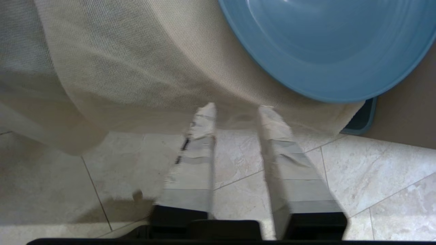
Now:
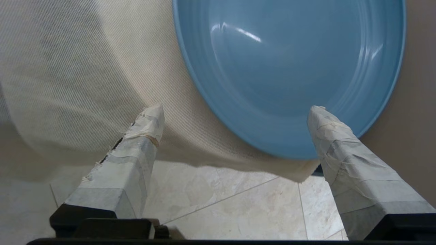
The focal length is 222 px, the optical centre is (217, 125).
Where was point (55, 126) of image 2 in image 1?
[93, 76]
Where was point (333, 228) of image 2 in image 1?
[361, 206]
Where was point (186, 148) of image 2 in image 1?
[218, 97]
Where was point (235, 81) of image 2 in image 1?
[265, 24]
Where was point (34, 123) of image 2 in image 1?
[74, 73]
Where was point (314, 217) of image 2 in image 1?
[341, 195]
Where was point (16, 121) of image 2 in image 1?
[58, 71]
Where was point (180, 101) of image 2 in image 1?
[211, 45]
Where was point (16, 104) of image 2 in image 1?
[58, 53]
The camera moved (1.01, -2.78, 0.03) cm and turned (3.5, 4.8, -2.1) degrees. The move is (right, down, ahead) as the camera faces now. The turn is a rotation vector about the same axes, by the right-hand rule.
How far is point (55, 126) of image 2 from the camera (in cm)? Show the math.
Same point in image 1: (93, 76)
Lens distortion: small
With the camera's turn undone = (93, 76) rotated by (-3.5, -4.8, 2.1) degrees = (71, 83)
Shift in y = 83 - 126 = -43 px
Pixels from centre = 83 - 125 = -42 px
Depth = (focal length * move down - pixels from centre * move ahead) / shift = (222 * (-2.78) - (-42) * 0.03) / (-43) = (-617.16 - (-1.26)) / (-43) = -615.9 / (-43) = 14.3 cm
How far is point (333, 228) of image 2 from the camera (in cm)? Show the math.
Same point in image 1: (361, 206)
Lens distortion: small
With the camera's turn undone = (361, 206) rotated by (-3.5, -4.8, 2.1) degrees = (336, 222)
Shift in y = 222 - 228 = -6 px, too small to triangulate
Depth by eye: about 89.4 cm
